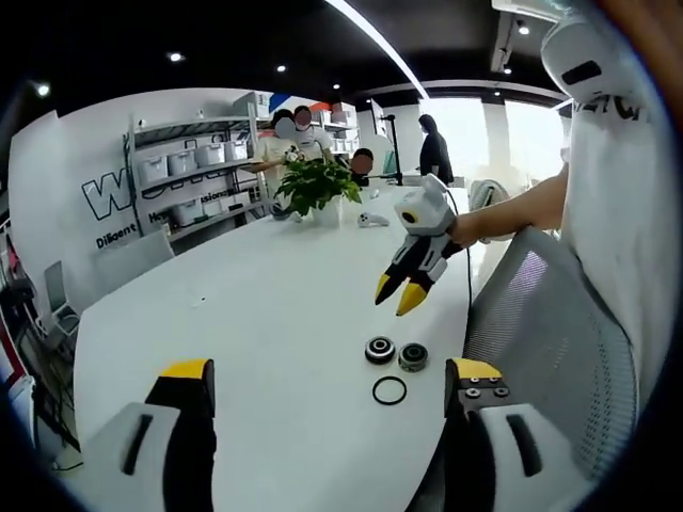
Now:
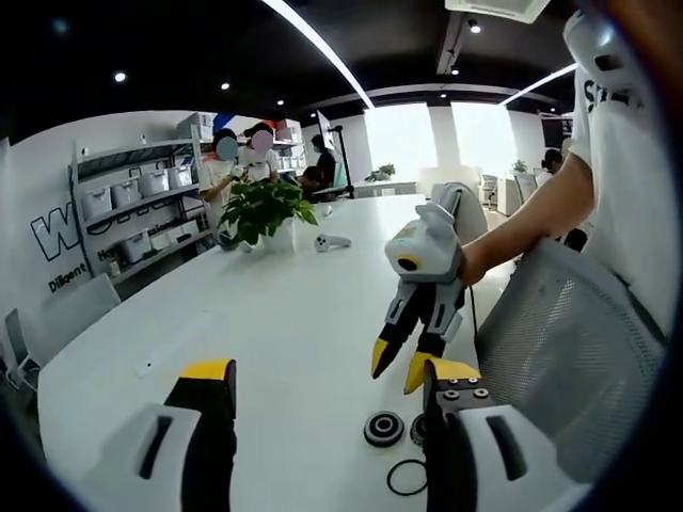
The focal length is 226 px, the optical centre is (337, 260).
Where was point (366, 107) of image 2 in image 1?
[421, 97]
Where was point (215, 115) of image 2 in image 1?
[271, 95]
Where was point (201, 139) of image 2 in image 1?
[257, 116]
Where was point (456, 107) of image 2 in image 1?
[509, 106]
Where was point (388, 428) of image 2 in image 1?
[383, 347]
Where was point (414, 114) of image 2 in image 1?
[468, 109]
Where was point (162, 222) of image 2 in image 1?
[215, 191]
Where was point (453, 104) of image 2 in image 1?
[506, 102]
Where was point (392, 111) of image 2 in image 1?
[446, 104]
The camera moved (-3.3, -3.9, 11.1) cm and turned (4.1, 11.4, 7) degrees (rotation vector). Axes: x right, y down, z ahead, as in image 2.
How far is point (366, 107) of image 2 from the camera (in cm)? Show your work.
In image 1: (421, 97)
Lens distortion: too large to triangulate
Depth ≈ 459.1 cm
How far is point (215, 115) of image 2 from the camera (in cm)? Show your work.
In image 1: (271, 95)
Lens distortion: too large to triangulate
Depth ≈ 268.3 cm
